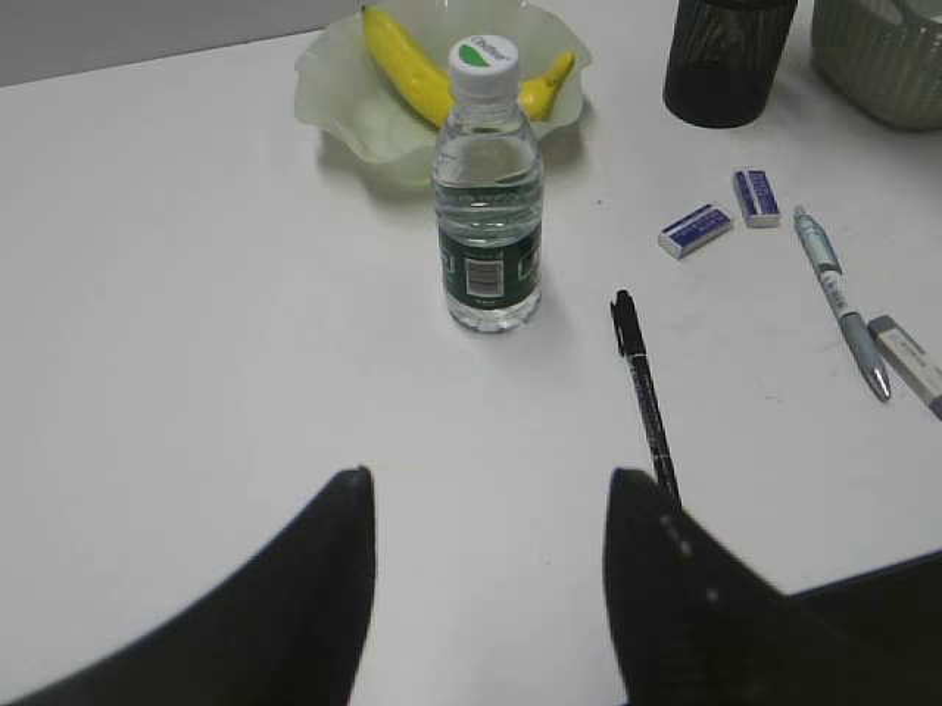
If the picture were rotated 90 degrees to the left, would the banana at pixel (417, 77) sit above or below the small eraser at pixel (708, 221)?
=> Below.
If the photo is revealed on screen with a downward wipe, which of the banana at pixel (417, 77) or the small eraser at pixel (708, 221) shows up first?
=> The banana.
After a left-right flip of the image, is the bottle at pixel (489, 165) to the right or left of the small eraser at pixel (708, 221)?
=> Right.
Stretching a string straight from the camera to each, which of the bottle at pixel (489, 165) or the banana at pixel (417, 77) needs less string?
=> The bottle.
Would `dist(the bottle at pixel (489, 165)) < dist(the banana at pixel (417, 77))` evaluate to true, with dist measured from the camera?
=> Yes.
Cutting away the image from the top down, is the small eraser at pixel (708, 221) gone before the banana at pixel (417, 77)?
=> No.
